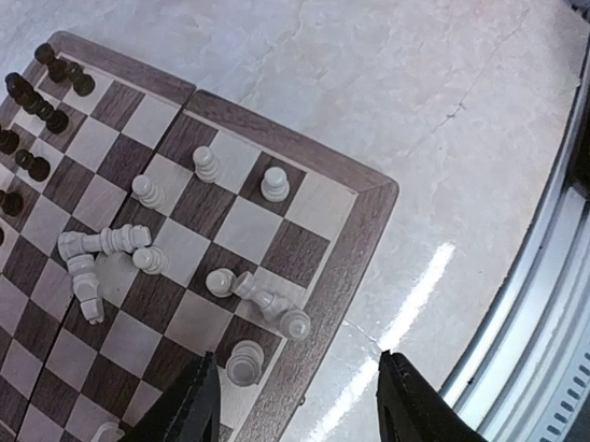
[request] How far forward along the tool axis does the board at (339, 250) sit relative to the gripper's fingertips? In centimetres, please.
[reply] 11.3 cm
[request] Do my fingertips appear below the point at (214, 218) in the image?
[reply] yes
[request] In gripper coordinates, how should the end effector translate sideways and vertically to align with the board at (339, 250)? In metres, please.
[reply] right 0.026 m, then down 0.040 m
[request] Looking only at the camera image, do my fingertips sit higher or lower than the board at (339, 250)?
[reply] lower
